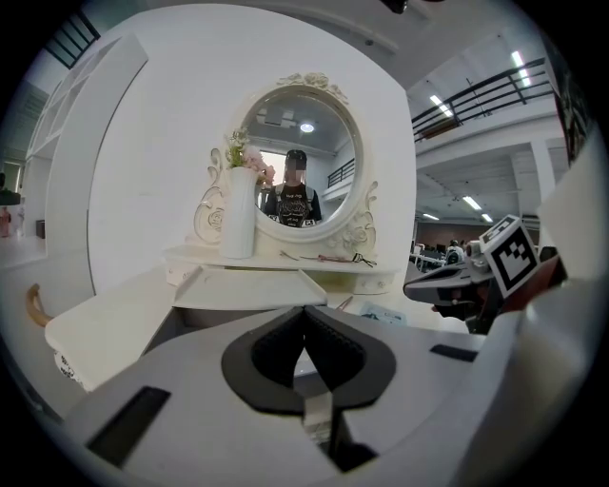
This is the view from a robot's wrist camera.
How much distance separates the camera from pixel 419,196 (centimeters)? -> Approximately 383.4 centimeters
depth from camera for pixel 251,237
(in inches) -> Approximately 15.0 inches
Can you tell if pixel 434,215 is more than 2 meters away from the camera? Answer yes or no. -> Yes
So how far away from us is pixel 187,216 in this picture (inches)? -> Approximately 15.1 inches
